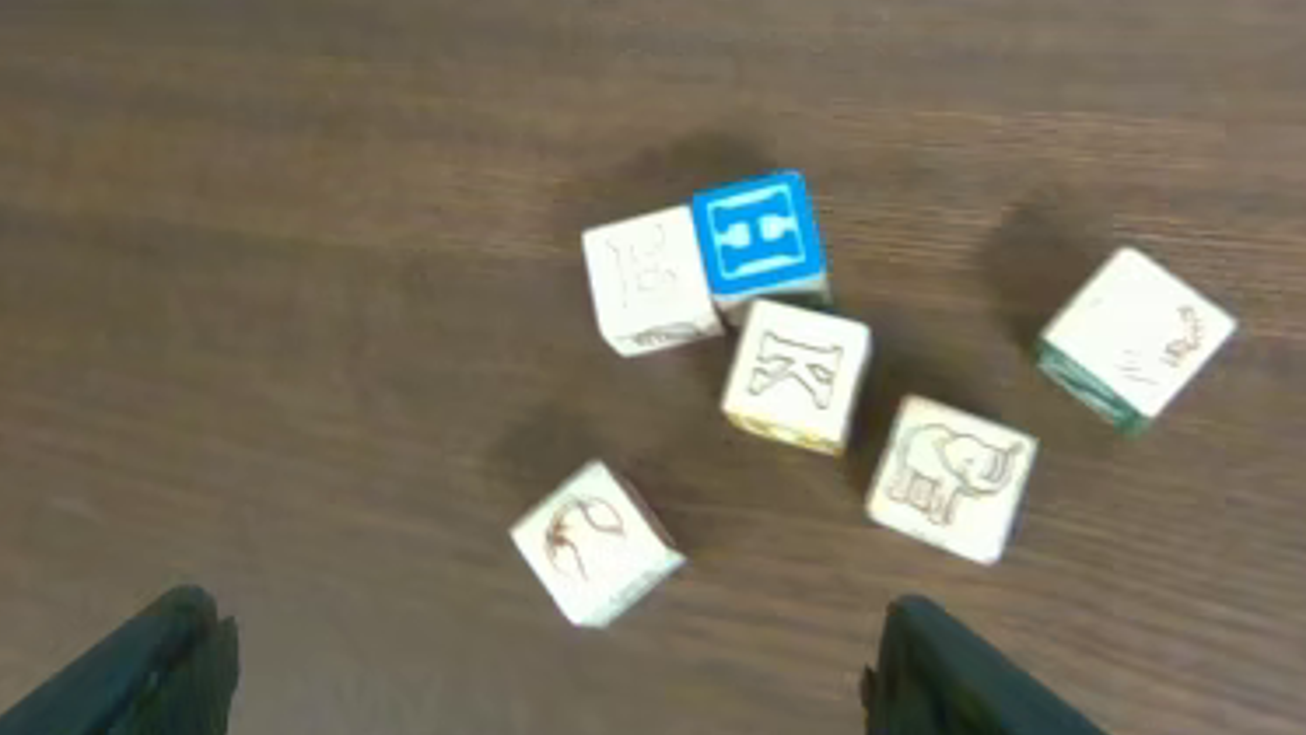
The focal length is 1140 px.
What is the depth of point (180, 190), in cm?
40.0
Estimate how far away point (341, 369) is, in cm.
35.9
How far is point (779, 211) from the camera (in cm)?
30.3
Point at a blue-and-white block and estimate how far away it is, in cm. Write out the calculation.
Location: (751, 218)
Opposite edges: (706, 258), (819, 233)
Size in the image = √((819 − 706)² + (258 − 233)²) = 116 px
Actual size ≈ 3.0 cm
Depth = focal length × actual size / size in the image = 1140 × 3.0 / 116 = 29.5 cm
